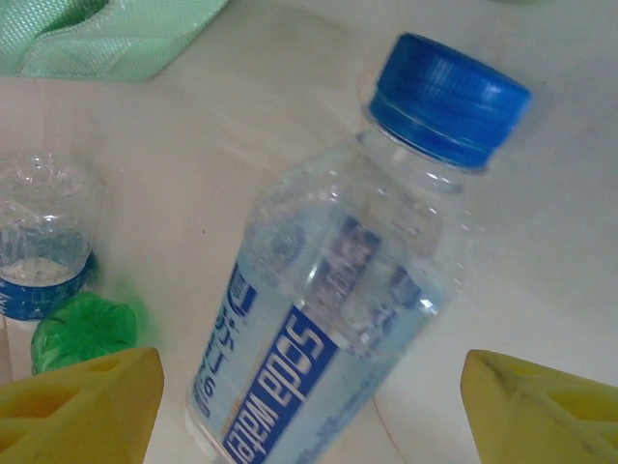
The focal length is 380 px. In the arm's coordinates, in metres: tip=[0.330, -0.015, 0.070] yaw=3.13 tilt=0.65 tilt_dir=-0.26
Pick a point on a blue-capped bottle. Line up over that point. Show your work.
Blue-capped bottle: at (280, 379)
Spot straight below the gripper: (318, 362)
Offset right in the picture ≈ -0.012 m
Offset up in the picture ≈ -0.011 m
Picture right, in the arm's axes = (cos(yaw), sin(yaw)) = (cos(3.13), sin(3.13)) = (-1.000, 0.012)
Picture up, in the arm's axes = (-sin(yaw), cos(yaw)) = (-0.012, -1.000)
Move = offset right × picture right + offset up × picture up = -0.012 × (-1.000, 0.012) + (-0.011) × (-0.012, -1.000) = (0.012, 0.011) m
New position = tip + move = (0.330, -0.015) + (0.012, 0.011) = (0.342, -0.004) m
Length of the move = √(0.012² + 0.011²) = 0.016 m
Already lined up (within 0.02 m)? 0.016 < 0.02, so yes
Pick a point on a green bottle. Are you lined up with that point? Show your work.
Green bottle: at (89, 328)
Spot straight below the gripper: (318, 362)
Offset right in the picture ≈ -0.191 m
Offset up in the picture ≈ -0.072 m (measured parallel to the ground, though from here the point appears above the landing spot)
Picture right, in the arm's axes = (cos(yaw), sin(yaw)) = (cos(3.13), sin(3.13)) = (-1.000, 0.012)
Picture up, in the arm's axes = (-sin(yaw), cos(yaw)) = (-0.012, -1.000)
Move = offset right × picture right + offset up × picture up = -0.191 × (-1.000, 0.012) + (-0.072) × (-0.012, -1.000) = (0.192, 0.070) m
New position = tip + move = (0.330, -0.015) + (0.192, 0.070) = (0.522, 0.055) m
Length of the move = √(0.192² + 0.070²) = 0.204 m
Lined up (within 0.02 m)? 0.204 ≥ 0.02, so no
